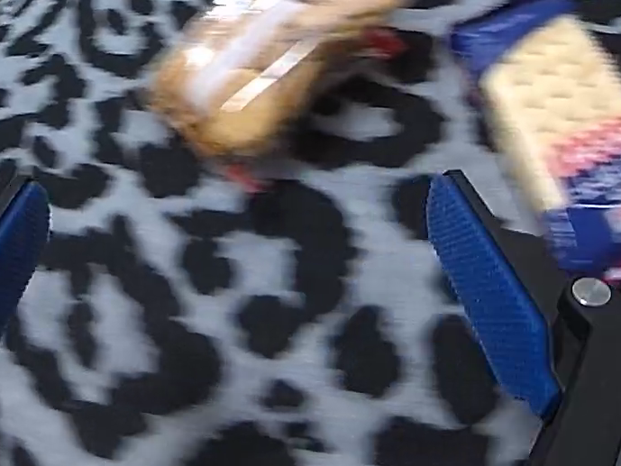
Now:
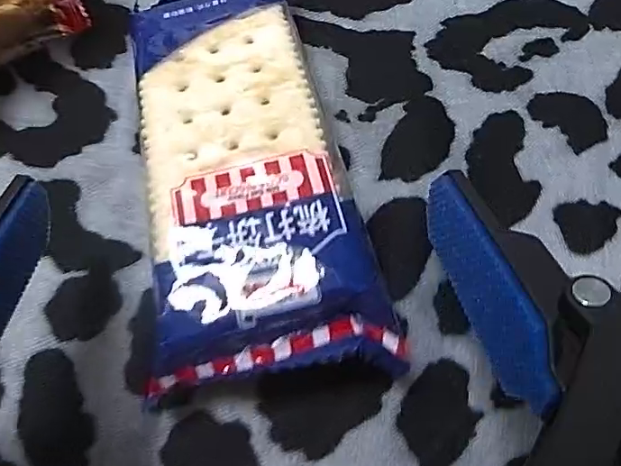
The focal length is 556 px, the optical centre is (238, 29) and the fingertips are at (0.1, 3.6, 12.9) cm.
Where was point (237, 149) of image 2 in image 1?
[580, 120]
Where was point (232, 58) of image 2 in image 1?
[549, 56]
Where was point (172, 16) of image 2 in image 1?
[488, 31]
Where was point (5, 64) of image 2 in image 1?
[332, 87]
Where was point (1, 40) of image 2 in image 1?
[332, 64]
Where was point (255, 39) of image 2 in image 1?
[561, 41]
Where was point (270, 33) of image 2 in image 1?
[571, 36]
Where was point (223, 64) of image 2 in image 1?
[544, 62]
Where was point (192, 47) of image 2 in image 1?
[514, 52]
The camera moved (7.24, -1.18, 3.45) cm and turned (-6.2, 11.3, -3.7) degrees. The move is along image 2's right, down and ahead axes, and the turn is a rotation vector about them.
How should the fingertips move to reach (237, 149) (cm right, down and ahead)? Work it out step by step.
In image 1: (580, 120)
Lens distortion: too large to triangulate
Estimated depth ≈ 12.8 cm
Right of the camera = (x − centre x) × depth ÷ focal length = (237 − 238) × 12.8 ÷ 556 = 0.0 cm
Down from the camera = (y − centre y) × depth ÷ focal length = (149 − 29) × 12.8 ÷ 556 = 2.8 cm
Offset = (right, down, depth) − fingertips = (0.0, 2.8, 12.8) − (0.1, 3.6, 12.9) = (-0.1, -0.8, -0.1) cm
Would the fingertips close on that exact spot? yes
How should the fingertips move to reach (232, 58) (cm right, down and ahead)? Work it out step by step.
In image 1: (549, 56)
Lens distortion: too large to triangulate
Estimated depth ≈ 14.7 cm
Right of the camera = (x − centre x) × depth ÷ focal length = (232 − 238) × 14.7 ÷ 556 = -0.2 cm
Down from the camera = (y − centre y) × depth ÷ focal length = (58 − 29) × 14.7 ÷ 556 = 0.8 cm
Offset = (right, down, depth) − fingertips = (-0.2, 0.8, 14.7) − (0.1, 3.6, 12.9) = (-0.3, -2.8, 1.8) cm
Would the fingertips close on that exact spot? no
